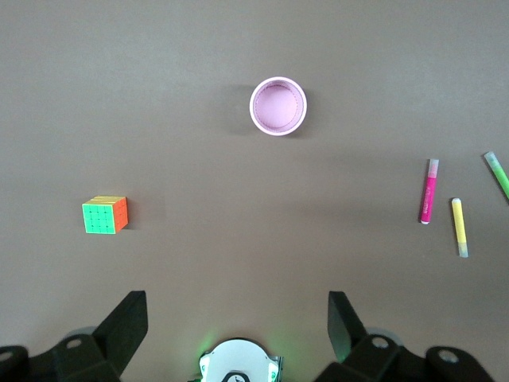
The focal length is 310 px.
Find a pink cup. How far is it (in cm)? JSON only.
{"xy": [278, 103], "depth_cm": 56.0}
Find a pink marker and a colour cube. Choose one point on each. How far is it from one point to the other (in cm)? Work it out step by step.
Pink marker: pixel (433, 162), depth ≈ 58.9 cm
Colour cube: pixel (105, 212), depth ≈ 58.1 cm
Offset in the image plane ≈ 63.5 cm
Depth offset = 58.9 - 58.1 = 0.8 cm
Straight-line distance = √(offset in the image plane² + depth offset²) = √(63.5² + 0.8²) = 63.5 cm
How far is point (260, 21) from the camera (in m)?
0.534
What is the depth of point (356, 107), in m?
0.568
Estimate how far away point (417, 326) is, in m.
0.690
